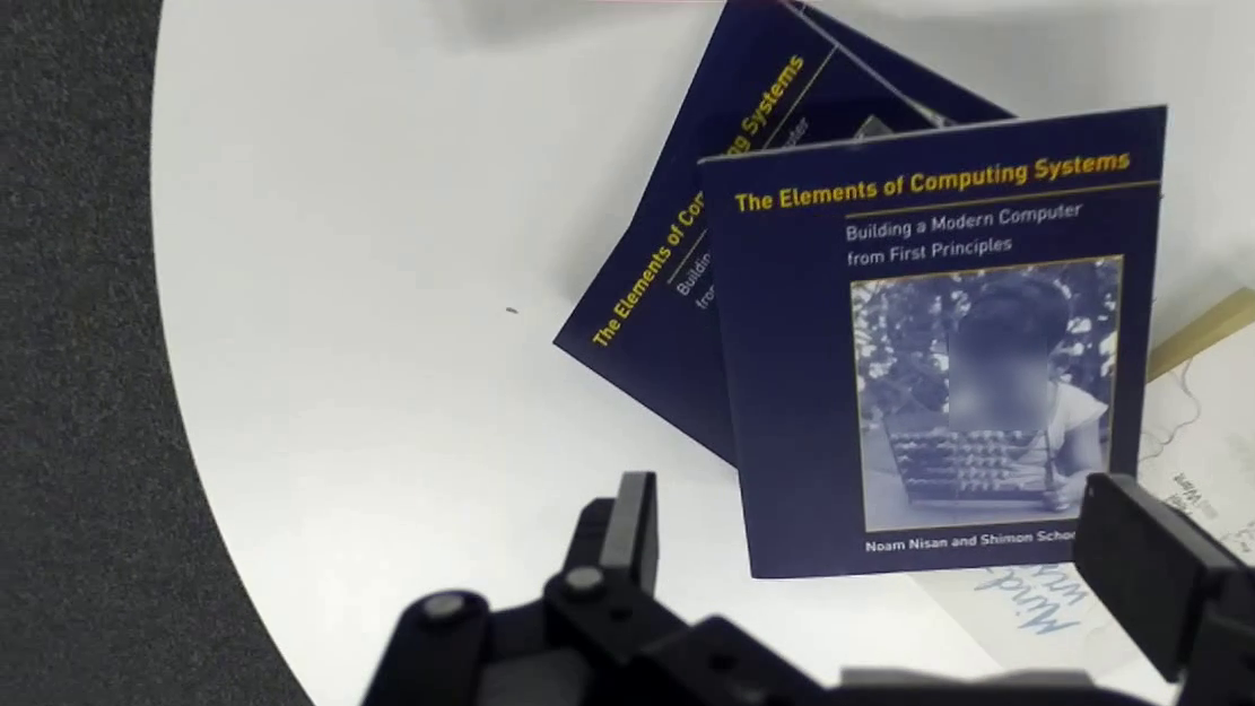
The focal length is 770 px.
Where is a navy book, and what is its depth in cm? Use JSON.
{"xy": [935, 252], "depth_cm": 35.6}
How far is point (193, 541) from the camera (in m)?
1.49
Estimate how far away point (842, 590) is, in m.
0.49
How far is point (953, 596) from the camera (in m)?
0.46
